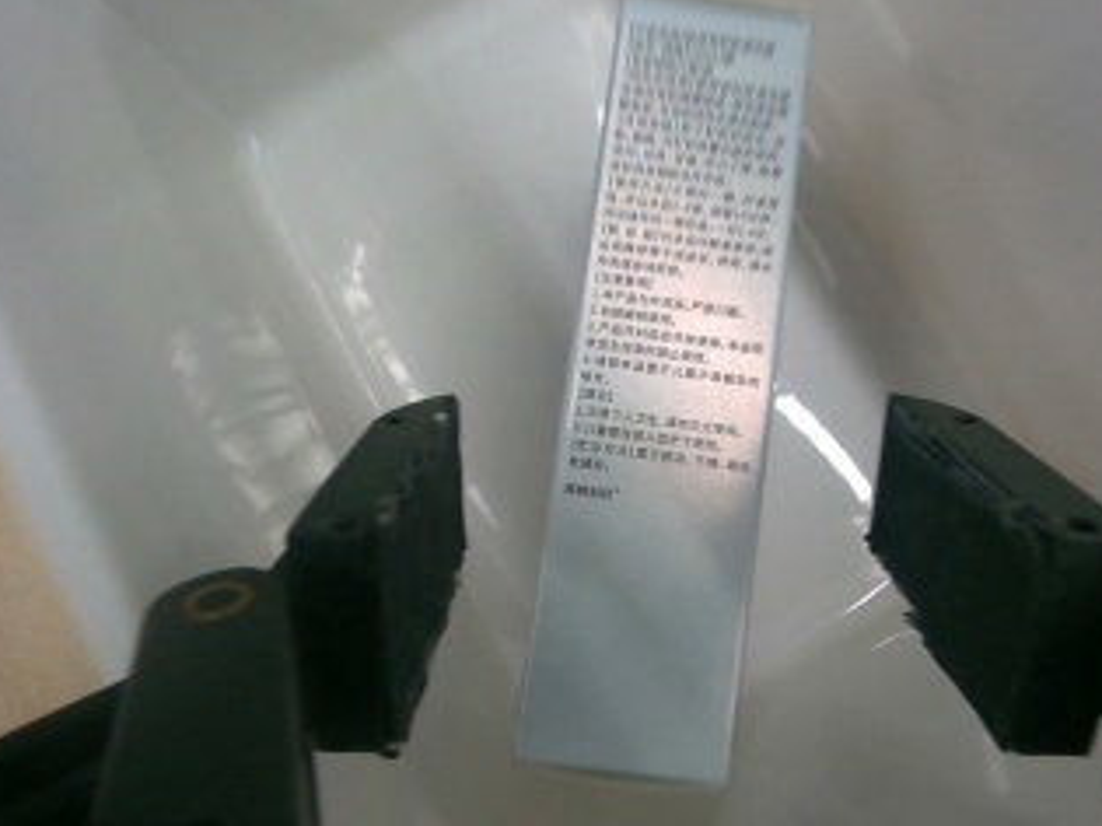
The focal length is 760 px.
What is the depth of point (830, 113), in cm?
22.4
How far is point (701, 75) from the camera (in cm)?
13.0
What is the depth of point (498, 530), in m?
0.218
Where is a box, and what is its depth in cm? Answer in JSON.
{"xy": [676, 376], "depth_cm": 12.5}
